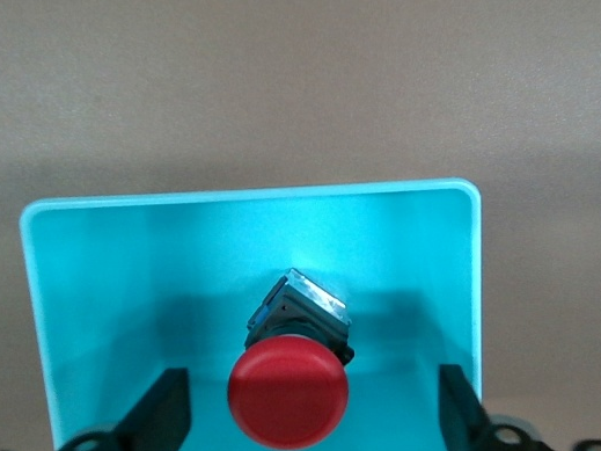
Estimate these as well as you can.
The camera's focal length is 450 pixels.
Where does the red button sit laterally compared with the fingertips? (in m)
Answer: left by 0.007 m
